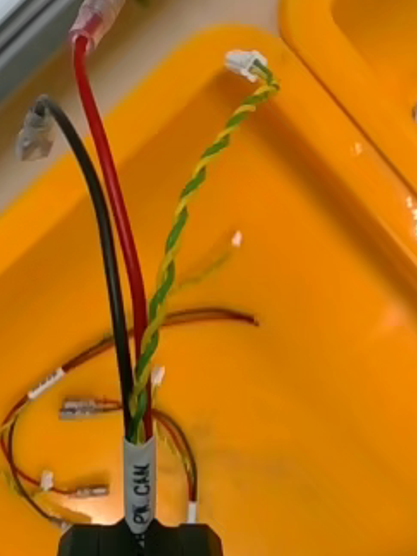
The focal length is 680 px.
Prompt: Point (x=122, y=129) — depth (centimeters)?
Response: ~23.2 cm

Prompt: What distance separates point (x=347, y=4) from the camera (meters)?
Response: ~0.282 m

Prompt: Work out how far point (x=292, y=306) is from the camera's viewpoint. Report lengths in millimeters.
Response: ~332 mm

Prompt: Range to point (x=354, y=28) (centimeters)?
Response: ~28.6 cm

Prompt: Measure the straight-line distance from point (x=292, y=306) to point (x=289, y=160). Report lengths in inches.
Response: ~2.8 in

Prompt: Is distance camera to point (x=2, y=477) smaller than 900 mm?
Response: yes

